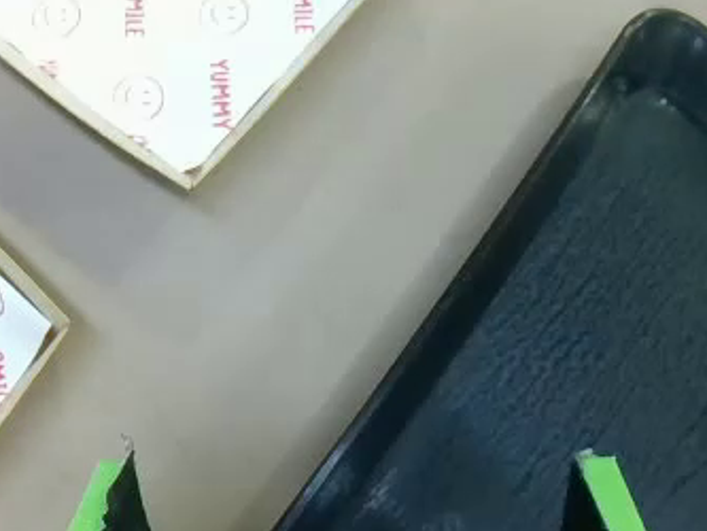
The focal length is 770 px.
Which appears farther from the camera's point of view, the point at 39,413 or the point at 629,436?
the point at 629,436

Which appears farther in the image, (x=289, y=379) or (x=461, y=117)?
(x=461, y=117)

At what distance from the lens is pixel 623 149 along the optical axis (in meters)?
0.278

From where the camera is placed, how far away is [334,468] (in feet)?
0.731

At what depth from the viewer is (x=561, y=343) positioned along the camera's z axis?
0.260 meters

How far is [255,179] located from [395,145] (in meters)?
0.051

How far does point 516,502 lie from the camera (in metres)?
0.248

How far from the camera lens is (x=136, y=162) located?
25.5cm

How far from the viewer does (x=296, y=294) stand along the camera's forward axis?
25.6 centimetres

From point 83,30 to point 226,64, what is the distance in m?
0.055

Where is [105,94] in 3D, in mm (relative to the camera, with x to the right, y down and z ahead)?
(-87, -60, 257)

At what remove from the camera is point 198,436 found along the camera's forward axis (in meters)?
0.244

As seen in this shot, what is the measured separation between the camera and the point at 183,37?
264 mm

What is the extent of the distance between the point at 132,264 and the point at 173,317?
2.2 centimetres

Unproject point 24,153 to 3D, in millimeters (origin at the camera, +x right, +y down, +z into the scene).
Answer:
(-114, -39, 250)

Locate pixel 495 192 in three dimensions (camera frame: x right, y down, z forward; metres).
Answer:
(0.051, -0.026, 0.272)

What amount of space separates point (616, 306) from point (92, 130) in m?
0.195

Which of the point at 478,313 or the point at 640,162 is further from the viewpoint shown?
the point at 640,162

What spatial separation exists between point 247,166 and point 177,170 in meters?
0.024

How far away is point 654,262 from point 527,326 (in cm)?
5.8

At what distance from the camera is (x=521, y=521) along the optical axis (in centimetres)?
24.8
